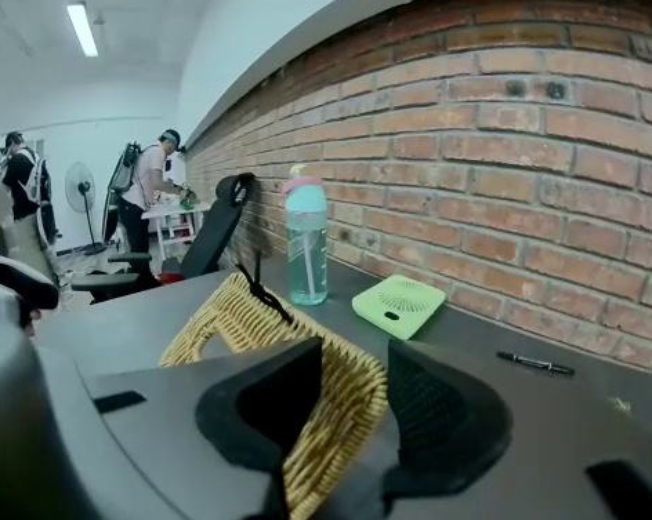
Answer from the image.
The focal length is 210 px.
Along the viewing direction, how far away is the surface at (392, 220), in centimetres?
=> Approximately 46.5 cm.
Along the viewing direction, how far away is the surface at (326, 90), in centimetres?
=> Approximately 51.3 cm.
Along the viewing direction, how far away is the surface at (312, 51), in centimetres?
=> Approximately 50.8 cm.
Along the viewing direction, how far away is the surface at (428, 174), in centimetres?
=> Approximately 37.0 cm.
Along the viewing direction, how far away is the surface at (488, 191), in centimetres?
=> Approximately 29.1 cm.
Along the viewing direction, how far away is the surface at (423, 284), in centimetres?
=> Approximately 42.6 cm.
